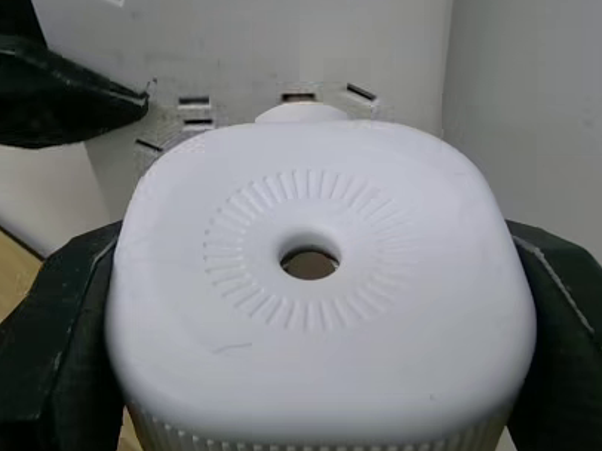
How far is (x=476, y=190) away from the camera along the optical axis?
8.7 centimetres

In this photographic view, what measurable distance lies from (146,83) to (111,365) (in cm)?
8.3

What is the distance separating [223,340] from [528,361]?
0.036 metres

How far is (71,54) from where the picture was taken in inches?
5.16

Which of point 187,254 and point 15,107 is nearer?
point 187,254

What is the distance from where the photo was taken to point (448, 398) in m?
0.066

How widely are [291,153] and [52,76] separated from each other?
0.066m

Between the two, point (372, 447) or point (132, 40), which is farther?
point (132, 40)

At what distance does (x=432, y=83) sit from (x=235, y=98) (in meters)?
0.046

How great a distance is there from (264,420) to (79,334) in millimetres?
24

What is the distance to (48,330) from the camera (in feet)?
0.216

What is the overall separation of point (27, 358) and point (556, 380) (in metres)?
0.062

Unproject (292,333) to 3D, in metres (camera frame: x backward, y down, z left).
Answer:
(-0.071, 0.013, 0.001)

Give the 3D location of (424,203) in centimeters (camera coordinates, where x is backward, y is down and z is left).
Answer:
(-8.5, -0.3, -1.8)

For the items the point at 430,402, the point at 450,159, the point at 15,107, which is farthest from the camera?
the point at 15,107

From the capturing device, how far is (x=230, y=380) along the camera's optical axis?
0.218 feet

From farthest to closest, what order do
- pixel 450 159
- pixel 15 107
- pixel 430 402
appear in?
pixel 15 107 → pixel 450 159 → pixel 430 402

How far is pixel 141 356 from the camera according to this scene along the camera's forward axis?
0.069m

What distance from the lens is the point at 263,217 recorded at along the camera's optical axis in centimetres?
8.4

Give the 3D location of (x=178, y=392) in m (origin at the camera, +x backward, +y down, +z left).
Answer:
(-0.066, 0.019, 0.014)

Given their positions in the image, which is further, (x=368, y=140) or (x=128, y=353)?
(x=368, y=140)

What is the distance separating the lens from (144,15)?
124mm

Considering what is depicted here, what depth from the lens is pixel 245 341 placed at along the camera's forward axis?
0.228 ft
